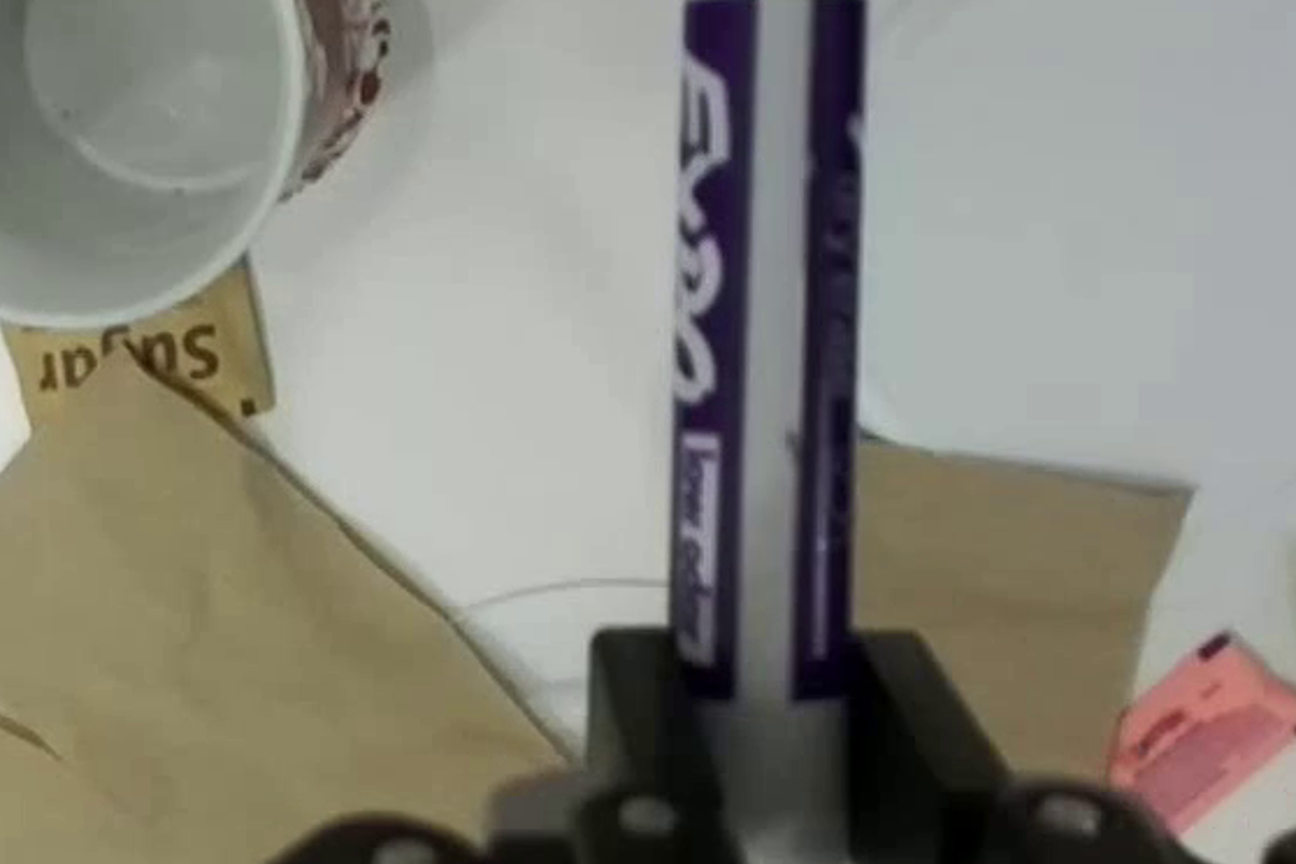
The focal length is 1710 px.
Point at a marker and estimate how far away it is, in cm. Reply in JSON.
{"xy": [774, 228], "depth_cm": 15.5}
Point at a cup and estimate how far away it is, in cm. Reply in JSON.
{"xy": [47, 54], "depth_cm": 38.0}
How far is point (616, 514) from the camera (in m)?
0.41
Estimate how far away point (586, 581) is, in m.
0.42
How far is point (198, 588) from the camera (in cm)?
43.7
